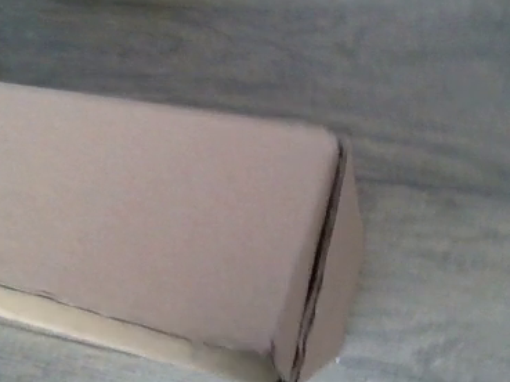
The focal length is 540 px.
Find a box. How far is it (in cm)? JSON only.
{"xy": [203, 227], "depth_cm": 12.8}
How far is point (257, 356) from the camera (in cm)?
12.0
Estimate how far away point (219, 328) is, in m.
0.121
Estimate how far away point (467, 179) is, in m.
0.291
